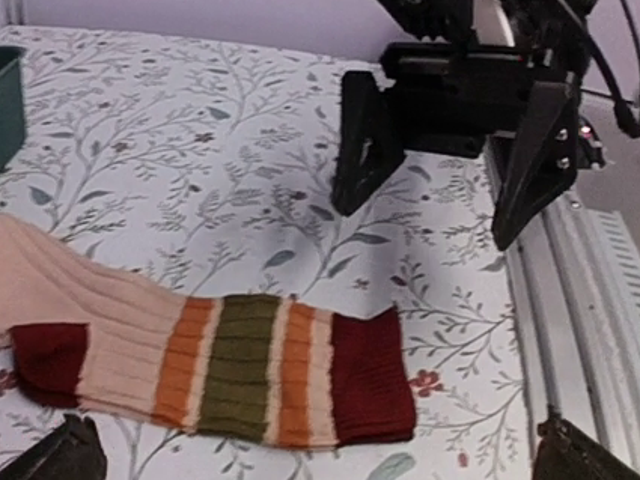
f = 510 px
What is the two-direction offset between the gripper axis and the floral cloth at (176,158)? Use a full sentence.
To center the floral cloth at (176,158) on the tool axis, the gripper moves 4.6 inches to the left and 2.5 inches down.
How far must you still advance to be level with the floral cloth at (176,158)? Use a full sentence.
Depth-wise, along the approach, the floral cloth at (176,158) lies in front of the fingers by 12.9 inches.
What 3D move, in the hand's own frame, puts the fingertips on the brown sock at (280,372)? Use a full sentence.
Measured from the fingertips in the gripper's frame, the brown sock at (280,372) lies 0.7 inches to the left, 3.7 inches down and 4.6 inches forward.
